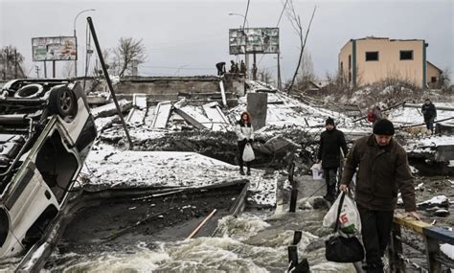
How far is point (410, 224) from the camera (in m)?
4.36
